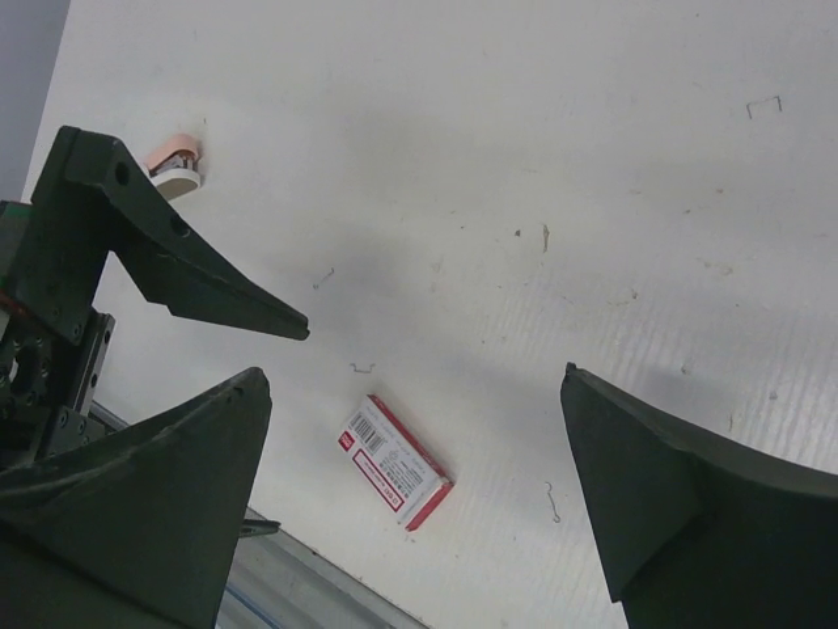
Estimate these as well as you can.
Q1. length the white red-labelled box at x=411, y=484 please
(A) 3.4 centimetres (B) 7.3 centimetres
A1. B

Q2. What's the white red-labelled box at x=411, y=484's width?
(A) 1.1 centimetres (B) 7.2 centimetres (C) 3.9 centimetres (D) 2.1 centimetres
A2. C

